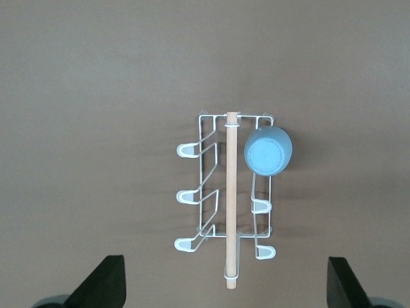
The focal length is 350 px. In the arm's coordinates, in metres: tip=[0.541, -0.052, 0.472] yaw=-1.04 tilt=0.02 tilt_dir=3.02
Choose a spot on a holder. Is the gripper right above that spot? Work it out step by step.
Holder: pixel (190, 194)
Spot straight below the gripper: (245, 155)
Offset right in the image ~ -0.076 m
Offset up in the image ~ -0.037 m
Image right, in the arm's axes = (cos(yaw), sin(yaw)) = (cos(-1.04), sin(-1.04)) = (0.506, -0.862)
Image up, in the arm's axes = (-sin(yaw), cos(yaw)) = (0.862, 0.506)
Move = offset right * image right + offset up * image up = -0.076 * (0.506, -0.862) + (-0.037) * (0.862, 0.506) = (-0.070, 0.047) m
Target = tip + move = (0.541, -0.052) + (-0.070, 0.047) = (0.471, -0.005) m
Length of the move = sqrt((-0.070)**2 + 0.047**2) = 0.084 m
Lined up (within 0.02 m)? 0.084 >= 0.02, so no
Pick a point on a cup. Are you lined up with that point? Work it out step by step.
Cup: pixel (268, 151)
Spot straight below the gripper: (245, 155)
Offset right in the image ~ 0.035 m
Offset up in the image ~ 0.025 m
Image right, in the arm's axes = (cos(yaw), sin(yaw)) = (cos(-1.04), sin(-1.04)) = (0.506, -0.862)
Image up, in the arm's axes = (-sin(yaw), cos(yaw)) = (0.862, 0.506)
Move = offset right * image right + offset up * image up = 0.035 * (0.506, -0.862) + 0.025 * (0.862, 0.506) = (0.039, -0.018) m
Target = tip + move = (0.541, -0.052) + (0.039, -0.018) = (0.580, -0.070) m
Length of the move = sqrt(0.039**2 + (-0.018)**2) = 0.043 m
Lined up (within 0.02 m)? 0.043 >= 0.02, so no
